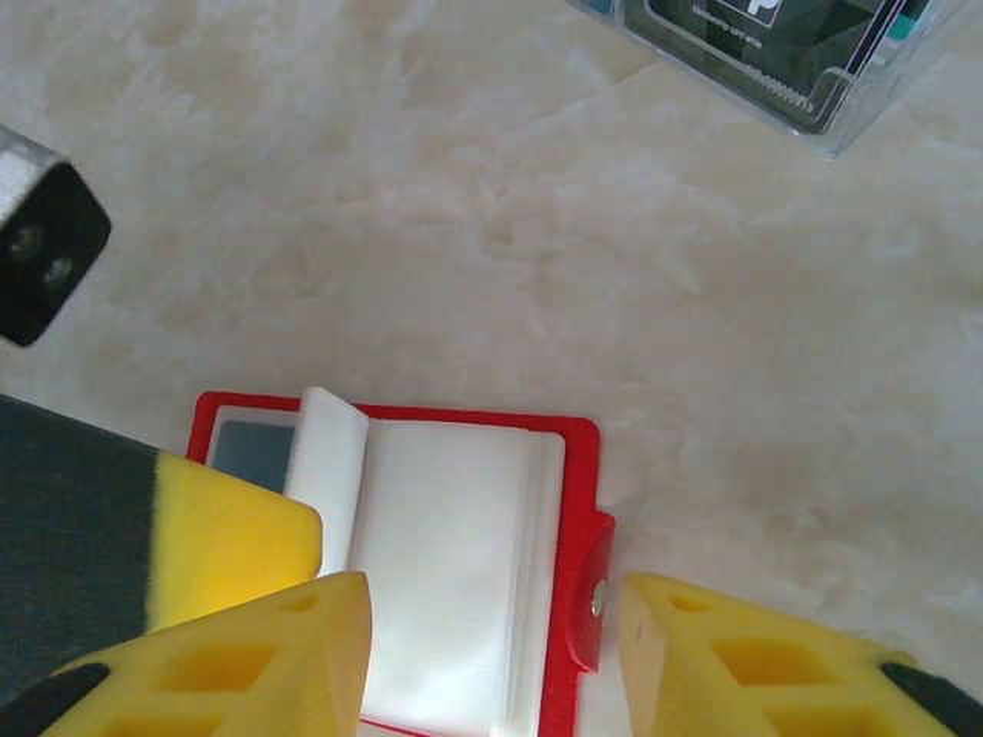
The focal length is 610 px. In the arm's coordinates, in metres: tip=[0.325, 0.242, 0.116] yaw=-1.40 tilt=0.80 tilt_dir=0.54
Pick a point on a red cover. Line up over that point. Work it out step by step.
Red cover: pixel (585, 538)
Where the gripper would land: (607, 575)
Offset right in the image ≈ -0.006 m
Offset up in the image ≈ 0.011 m
Image right, in the arm's axes = (cos(yaw), sin(yaw)) = (cos(-1.40), sin(-1.40)) = (0.170, -0.985)
Image up, in the arm's axes = (-sin(yaw), cos(yaw)) = (0.985, 0.170)
Move = offset right · image right + offset up · image up = -0.006 · (0.170, -0.985) + 0.011 · (0.985, 0.170) = (0.010, 0.008) m
Goal = tip + move = (0.325, 0.242) + (0.010, 0.008) = (0.335, 0.250) m
Distance to move = √(0.010² + 0.008²) = 0.013 m
Lined up to begin with (within 0.02 m)? 0.013 < 0.02, so yes
